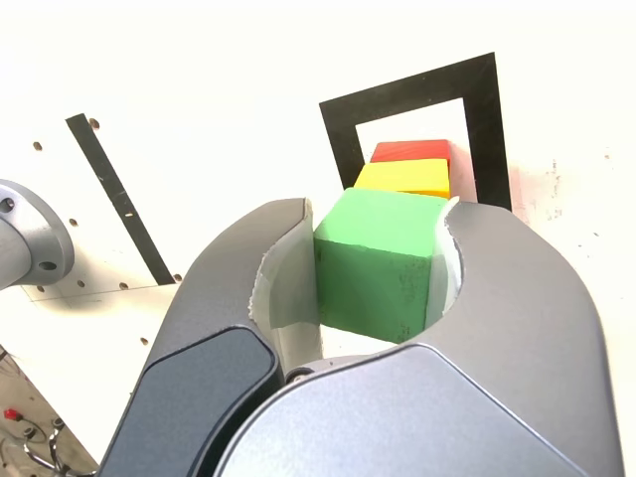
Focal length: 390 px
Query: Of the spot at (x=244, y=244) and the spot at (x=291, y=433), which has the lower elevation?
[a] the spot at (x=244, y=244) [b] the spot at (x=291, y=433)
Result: [a] the spot at (x=244, y=244)
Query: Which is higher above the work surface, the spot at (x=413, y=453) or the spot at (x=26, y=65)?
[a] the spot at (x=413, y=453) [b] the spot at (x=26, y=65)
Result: [a] the spot at (x=413, y=453)
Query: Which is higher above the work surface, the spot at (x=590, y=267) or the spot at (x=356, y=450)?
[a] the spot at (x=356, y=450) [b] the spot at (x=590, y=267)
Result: [a] the spot at (x=356, y=450)
